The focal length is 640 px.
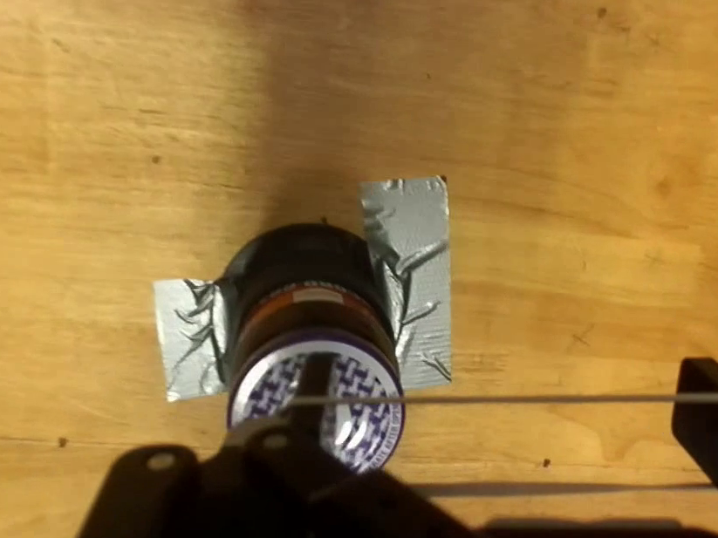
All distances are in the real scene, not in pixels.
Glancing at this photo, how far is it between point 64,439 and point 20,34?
0.21 m

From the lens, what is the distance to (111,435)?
366 mm

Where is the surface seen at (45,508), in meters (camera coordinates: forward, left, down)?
(0.371, 0.179, 0.138)

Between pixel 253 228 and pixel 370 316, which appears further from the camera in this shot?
pixel 253 228

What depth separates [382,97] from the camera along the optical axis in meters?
0.34

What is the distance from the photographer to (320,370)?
0.476ft

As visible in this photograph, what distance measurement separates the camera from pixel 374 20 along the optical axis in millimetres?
334

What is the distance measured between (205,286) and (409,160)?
0.13 metres

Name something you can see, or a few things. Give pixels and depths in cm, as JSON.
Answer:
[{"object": "thin pale elastic rubber", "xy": [543, 399], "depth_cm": 39.0}, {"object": "purple-and-white lid", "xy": [374, 373], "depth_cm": 23.2}]

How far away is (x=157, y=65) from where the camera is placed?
0.33 m

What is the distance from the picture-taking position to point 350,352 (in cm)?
22.9

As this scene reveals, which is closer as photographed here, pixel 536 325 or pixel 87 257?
pixel 87 257

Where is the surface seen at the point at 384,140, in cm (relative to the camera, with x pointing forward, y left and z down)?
(34.8, -1.4, -6.9)

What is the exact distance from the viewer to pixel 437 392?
38.3 cm

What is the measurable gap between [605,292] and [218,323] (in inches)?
8.98

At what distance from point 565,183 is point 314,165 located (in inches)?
5.64

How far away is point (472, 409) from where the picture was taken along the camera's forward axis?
1.275 feet
